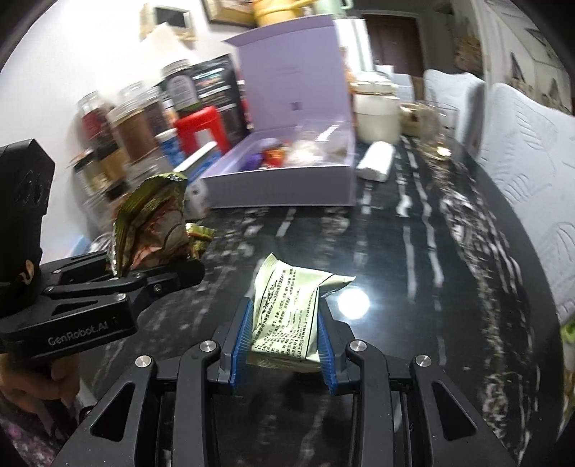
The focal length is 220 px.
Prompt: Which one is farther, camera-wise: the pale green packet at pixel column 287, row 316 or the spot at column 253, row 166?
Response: The spot at column 253, row 166 is the farther one.

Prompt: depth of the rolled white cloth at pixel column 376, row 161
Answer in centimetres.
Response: The depth is 31.5cm.

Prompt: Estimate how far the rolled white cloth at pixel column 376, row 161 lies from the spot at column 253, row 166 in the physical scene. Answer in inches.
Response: Somewhere around 8.4in.

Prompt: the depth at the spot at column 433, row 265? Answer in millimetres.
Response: Approximately 184mm.

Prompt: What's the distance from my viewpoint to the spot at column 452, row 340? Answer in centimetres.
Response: Around 12.7cm.

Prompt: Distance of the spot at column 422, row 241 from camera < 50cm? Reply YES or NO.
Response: YES.

